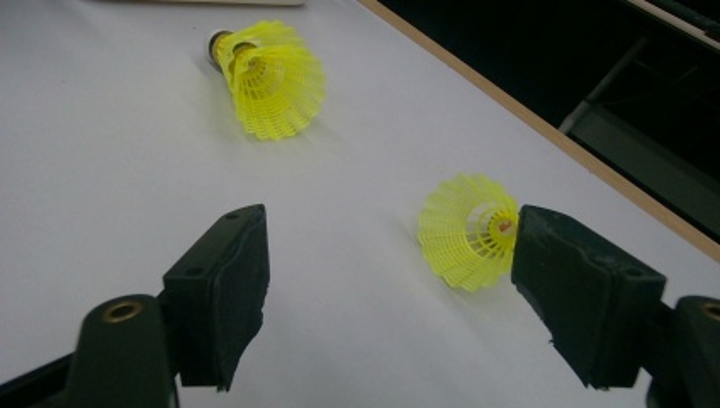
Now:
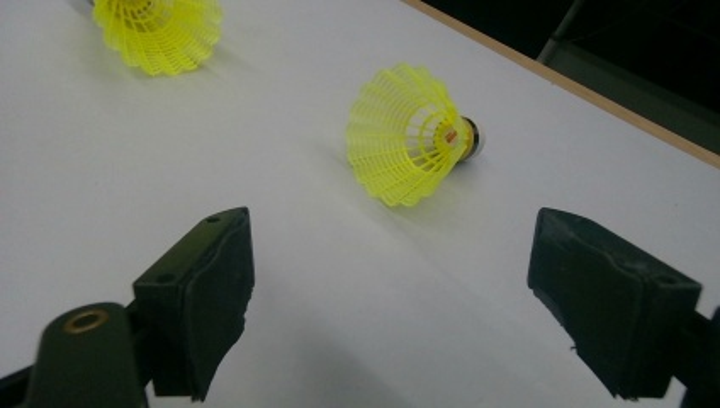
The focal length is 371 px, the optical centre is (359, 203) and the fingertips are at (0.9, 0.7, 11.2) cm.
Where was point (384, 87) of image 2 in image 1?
[458, 184]
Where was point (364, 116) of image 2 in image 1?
[436, 204]
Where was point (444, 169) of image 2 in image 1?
[498, 257]
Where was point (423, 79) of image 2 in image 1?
[491, 183]
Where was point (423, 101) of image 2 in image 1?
[487, 198]
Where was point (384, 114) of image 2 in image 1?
[452, 204]
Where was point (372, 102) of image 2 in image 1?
[445, 194]
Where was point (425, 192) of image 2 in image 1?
[484, 281]
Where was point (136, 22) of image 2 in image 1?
[251, 90]
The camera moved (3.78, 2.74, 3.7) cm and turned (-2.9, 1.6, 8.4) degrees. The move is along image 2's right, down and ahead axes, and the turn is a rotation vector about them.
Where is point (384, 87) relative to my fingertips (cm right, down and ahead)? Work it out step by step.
Match in image 1: (458, 184)
Lens distortion: small
Corrected for the turn = (458, 184) rotated by (2.9, -1.6, -8.4) degrees = (442, 152)
Shift in y = 152 - 87 = 65 px
Pixels from centre = 152 - 203 = -51 px
Depth = (focal length * move down - pixels from centre * move ahead) / shift = (371 * 2.74 - (-51) * 3.7) / 65 = (1016.54 - (-188.7)) / 65 = 1205.24 / 65 = 18.5 cm
Right of the camera = (x - centre x) * depth / focal length = (384 - 359) * 18.5 / 371 = 1.2 cm
Down from the camera = (y - centre y) * depth / focal length = (87 - 203) * 18.5 / 371 = -5.8 cm
From the fingertips = (right, down, depth) - fingertips = (1.2, -5.8, 18.5) - (0.9, 0.7, 11.2) = (0.3, -6.5, 7.3) cm
If I closed now, would that point be between the fingertips? no
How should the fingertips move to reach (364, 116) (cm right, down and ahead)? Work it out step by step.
Match in image 1: (436, 204)
Lens distortion: small
Corrected for the turn = (436, 204) rotated by (2.9, -1.6, -8.4) degrees = (423, 175)
Shift in x = 423 - 364 = 59 px
Pixels from centre = 423 - 359 = 64 px
Depth = (focal length * move right - pixels from centre * move ahead) / shift = (371 * 3.78 - 64 * 3.7) / 59 = (1402.38 - 236.8) / 59 = 1165.58 / 59 = 19.8 cm
Right of the camera = (x - centre x) * depth / focal length = (364 - 359) * 19.8 / 371 = 0.3 cm
Down from the camera = (y - centre y) * depth / focal length = (116 - 203) * 19.8 / 371 = -4.6 cm
From the fingertips = (right, down, depth) - fingertips = (0.3, -4.6, 19.8) - (0.9, 0.7, 11.2) = (-0.6, -5.3, 8.6) cm
If I closed now, would that point be between the fingertips? no
